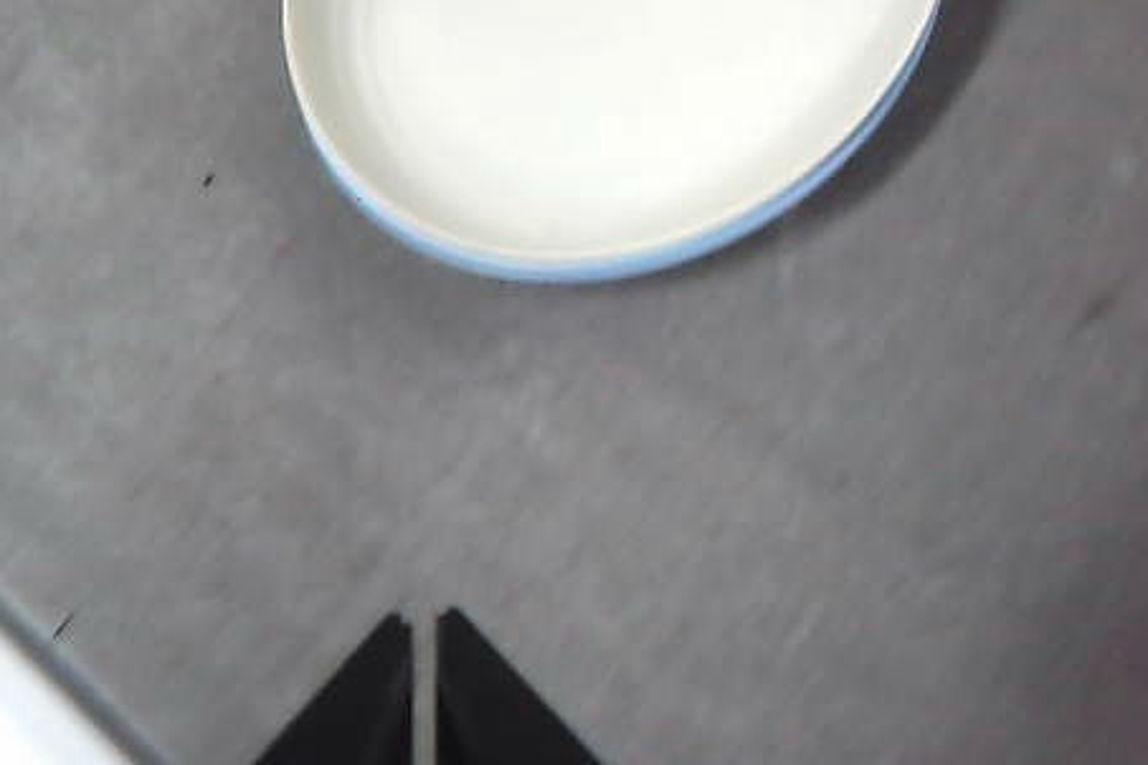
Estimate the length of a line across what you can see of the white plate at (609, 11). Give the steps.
True size ≈ 19.5 cm
Edges: (285, 26), (928, 26)
Size in the image = 928 - 285 = 643 px
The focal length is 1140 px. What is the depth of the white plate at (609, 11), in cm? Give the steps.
Depth = focal length × true size / size in the image = 1140 × 19.5 / 643 = 34.6 cm
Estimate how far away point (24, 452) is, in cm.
39.3
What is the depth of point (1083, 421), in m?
0.293
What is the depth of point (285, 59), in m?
0.412
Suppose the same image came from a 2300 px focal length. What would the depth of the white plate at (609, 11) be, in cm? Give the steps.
Depth = focal length × true size / size in the image = 2300 × 19.5 / 643 = 69.8 cm
